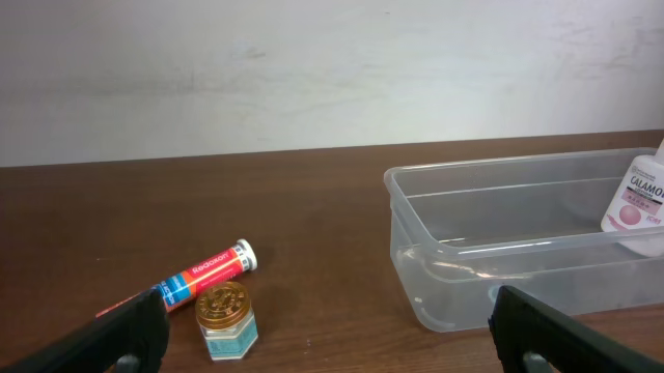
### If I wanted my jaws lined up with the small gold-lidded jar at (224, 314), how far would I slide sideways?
Left 0.078 m

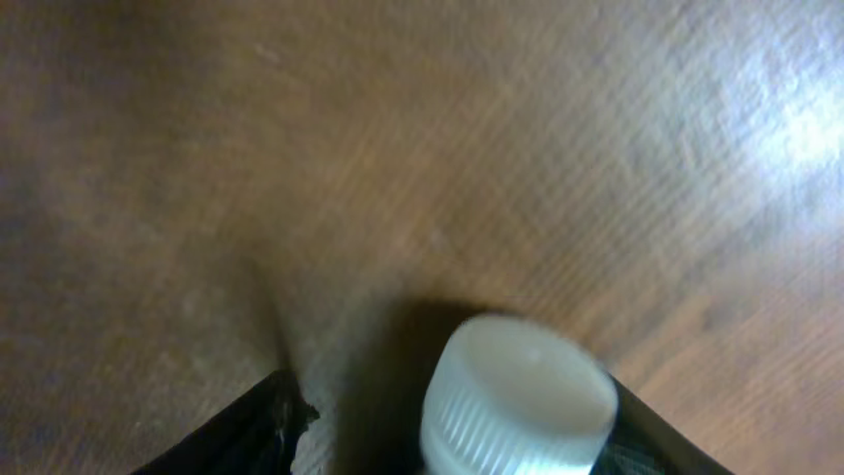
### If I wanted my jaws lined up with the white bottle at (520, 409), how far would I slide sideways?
Right 0.018 m

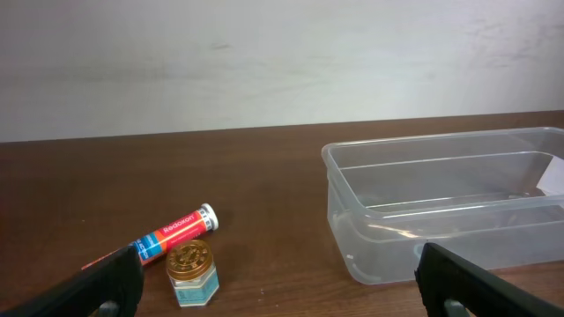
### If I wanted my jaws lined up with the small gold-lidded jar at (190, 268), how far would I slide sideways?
Left 0.078 m

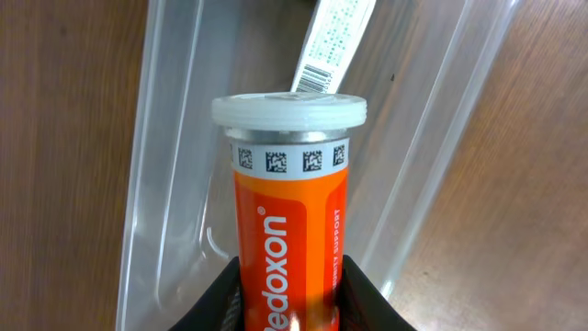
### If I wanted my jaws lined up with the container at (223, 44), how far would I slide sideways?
Left 0.052 m

